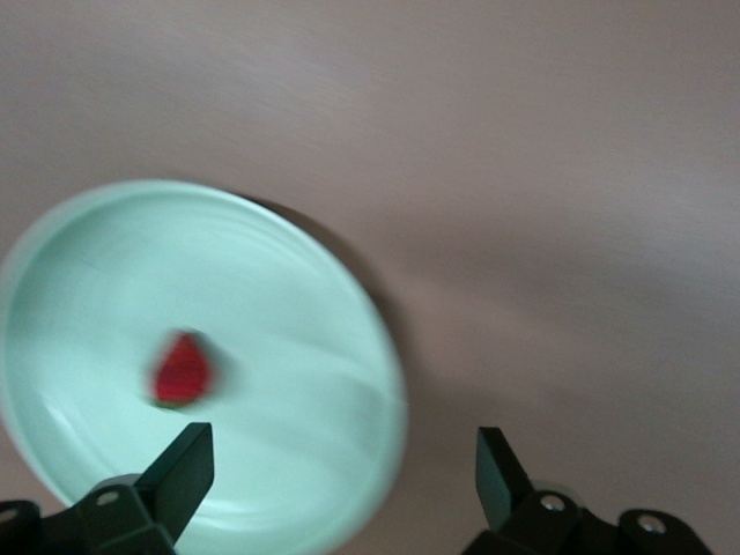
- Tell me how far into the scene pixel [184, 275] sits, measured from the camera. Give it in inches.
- 8.3 inches
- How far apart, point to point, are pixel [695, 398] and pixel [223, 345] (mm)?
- 224 millimetres
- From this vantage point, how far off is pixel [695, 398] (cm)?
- 20.6 centimetres
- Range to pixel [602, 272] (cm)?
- 19.7 centimetres
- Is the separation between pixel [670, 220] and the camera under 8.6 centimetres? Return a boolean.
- false
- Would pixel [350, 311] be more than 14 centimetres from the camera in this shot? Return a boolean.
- true
